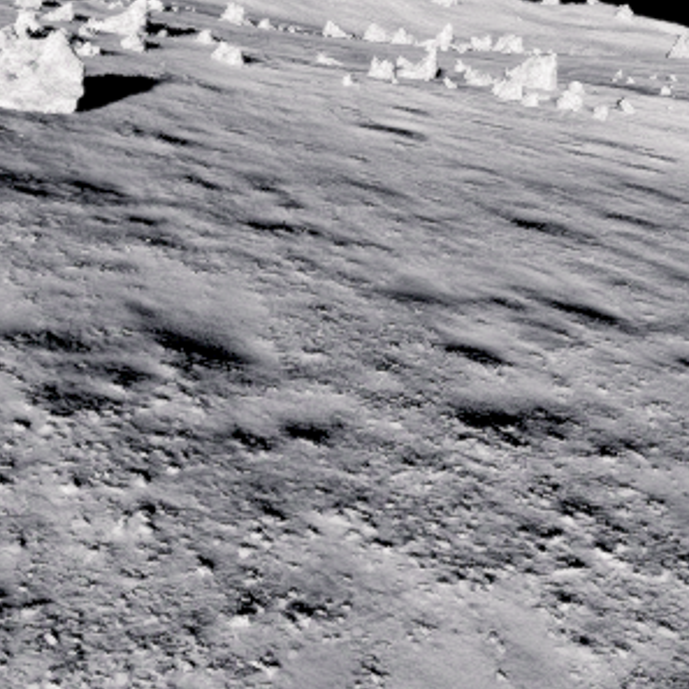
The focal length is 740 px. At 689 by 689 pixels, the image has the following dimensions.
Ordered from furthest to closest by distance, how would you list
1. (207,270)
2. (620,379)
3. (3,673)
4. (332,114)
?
(332,114) → (207,270) → (620,379) → (3,673)

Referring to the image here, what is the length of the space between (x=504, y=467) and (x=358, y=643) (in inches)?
70.3

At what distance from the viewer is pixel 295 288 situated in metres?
7.13

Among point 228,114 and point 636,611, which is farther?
point 228,114

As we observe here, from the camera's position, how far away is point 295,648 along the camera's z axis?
3.55 meters

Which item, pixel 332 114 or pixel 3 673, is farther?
pixel 332 114

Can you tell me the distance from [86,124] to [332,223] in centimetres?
520

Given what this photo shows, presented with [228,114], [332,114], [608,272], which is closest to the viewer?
[608,272]

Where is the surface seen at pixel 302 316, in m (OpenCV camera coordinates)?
(-0.35, -0.29, 6.60)

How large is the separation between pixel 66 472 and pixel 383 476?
1789mm

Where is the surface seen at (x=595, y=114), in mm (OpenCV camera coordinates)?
(7473, -6844, 20724)

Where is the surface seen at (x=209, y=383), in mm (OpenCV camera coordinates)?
(-913, 222, 5380)

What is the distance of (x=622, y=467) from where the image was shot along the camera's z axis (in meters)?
5.24

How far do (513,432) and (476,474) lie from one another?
66cm

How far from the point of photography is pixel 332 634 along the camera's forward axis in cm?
365

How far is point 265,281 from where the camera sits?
717 centimetres

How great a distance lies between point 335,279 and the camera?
7.51 m

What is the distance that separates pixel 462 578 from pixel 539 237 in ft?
22.5

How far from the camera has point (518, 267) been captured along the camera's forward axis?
344 inches

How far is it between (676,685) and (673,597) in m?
0.60

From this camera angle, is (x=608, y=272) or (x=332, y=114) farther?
(x=332, y=114)

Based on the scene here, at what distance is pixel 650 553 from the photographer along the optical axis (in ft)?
14.7

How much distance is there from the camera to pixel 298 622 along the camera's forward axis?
3.67 meters
